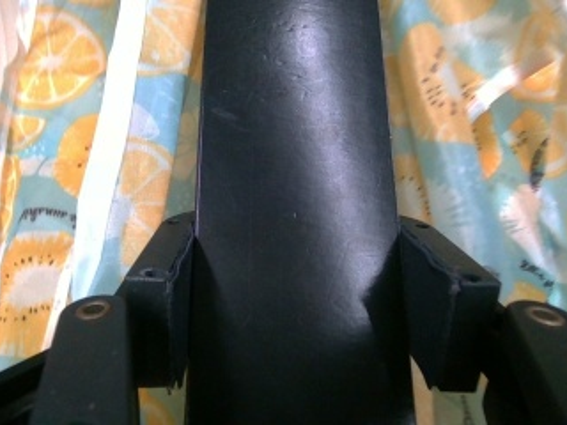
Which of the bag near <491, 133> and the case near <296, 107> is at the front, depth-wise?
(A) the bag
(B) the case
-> B
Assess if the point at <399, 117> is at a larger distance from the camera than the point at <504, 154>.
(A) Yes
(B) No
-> B
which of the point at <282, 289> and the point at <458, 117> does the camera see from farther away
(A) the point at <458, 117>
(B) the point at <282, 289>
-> A
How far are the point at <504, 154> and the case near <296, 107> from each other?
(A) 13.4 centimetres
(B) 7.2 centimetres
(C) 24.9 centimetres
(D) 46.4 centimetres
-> A
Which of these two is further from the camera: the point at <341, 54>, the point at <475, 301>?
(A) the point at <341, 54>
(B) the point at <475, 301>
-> A
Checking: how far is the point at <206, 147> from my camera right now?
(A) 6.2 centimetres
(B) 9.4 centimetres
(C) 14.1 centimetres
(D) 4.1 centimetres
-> B
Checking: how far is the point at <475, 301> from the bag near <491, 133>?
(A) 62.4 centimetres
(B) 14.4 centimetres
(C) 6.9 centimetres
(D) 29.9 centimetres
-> B
